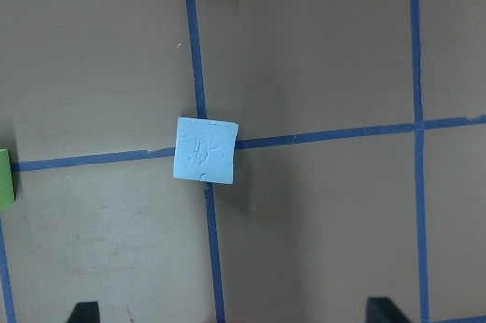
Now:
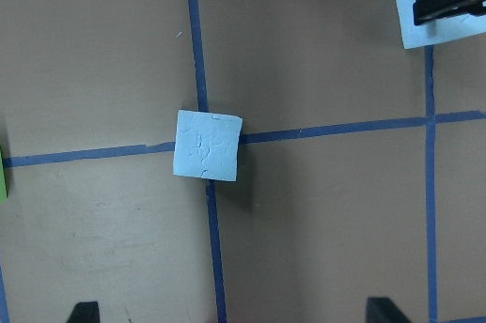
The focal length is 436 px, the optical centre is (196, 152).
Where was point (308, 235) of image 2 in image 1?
[303, 237]
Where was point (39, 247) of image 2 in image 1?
[45, 248]
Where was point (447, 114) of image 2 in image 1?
[435, 120]
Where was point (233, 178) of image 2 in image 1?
[230, 181]
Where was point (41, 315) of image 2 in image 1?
[46, 314]
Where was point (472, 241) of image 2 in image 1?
[462, 243]
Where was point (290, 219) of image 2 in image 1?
[286, 221]
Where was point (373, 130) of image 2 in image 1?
[365, 135]
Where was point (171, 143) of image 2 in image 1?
[171, 148]
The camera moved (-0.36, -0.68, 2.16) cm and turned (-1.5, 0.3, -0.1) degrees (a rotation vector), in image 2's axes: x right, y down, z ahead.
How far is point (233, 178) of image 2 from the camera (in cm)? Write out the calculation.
In image 1: (230, 181)
Lens distortion: small
Without the rotation = (230, 181) rotated by (1.5, -0.3, 0.1) degrees = (228, 170)
Disparity in y = 170 − 178 = -8 px, too small to triangulate
Estimated depth ≈ 40.6 cm
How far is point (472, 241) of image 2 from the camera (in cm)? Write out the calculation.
In image 1: (462, 243)
Lens distortion: small
Without the rotation = (462, 243) rotated by (1.5, -0.3, 0.1) degrees = (457, 231)
Disparity in x = 457 − 472 = -15 px
Pixels from centre = 457 − 196 = 261 px
Depth = (focal length × move right − pixels from centre × move ahead) / disparity = (436 × (-0.36) − 261 × 2.16) / (-15) = (-156.96 − 563.76) / (-15) = -720.72 / (-15) = 48.0 cm
